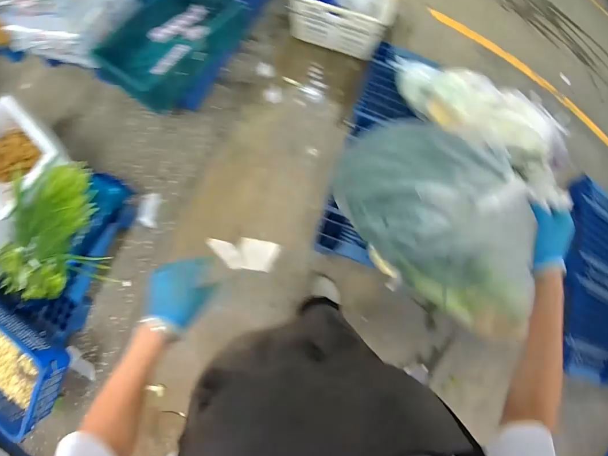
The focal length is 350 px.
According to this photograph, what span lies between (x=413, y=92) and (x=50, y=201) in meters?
1.559

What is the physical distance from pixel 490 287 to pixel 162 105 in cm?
146.8

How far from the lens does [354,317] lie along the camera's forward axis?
1552 millimetres

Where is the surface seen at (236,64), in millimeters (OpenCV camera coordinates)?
(-306, -812, 1590)

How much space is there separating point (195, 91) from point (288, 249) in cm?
81.4

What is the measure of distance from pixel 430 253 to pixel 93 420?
63.8 cm

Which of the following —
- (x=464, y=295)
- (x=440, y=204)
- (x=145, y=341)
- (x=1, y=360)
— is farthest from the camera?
(x=1, y=360)

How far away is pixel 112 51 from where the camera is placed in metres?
1.298

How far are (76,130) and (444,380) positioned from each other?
2183 millimetres

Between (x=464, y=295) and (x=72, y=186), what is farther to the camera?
(x=72, y=186)

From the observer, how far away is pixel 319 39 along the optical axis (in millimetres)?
1582

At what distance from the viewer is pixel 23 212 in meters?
1.039

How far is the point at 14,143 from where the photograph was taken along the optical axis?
43.02 inches

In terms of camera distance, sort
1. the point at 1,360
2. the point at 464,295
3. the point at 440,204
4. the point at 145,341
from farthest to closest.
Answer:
the point at 1,360
the point at 464,295
the point at 440,204
the point at 145,341

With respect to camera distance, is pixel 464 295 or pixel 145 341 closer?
pixel 145 341

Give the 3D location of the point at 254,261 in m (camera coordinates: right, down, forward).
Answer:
(-0.210, 0.142, 1.479)

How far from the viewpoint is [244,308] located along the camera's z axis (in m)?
1.502

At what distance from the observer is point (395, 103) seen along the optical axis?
1.495 metres

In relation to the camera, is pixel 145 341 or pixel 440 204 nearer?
pixel 145 341

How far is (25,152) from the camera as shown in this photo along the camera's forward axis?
1.145 metres

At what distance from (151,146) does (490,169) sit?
4.878 feet

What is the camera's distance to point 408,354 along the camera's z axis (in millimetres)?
1499

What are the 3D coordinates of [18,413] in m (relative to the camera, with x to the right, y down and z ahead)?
(-1.145, 0.765, 0.944)
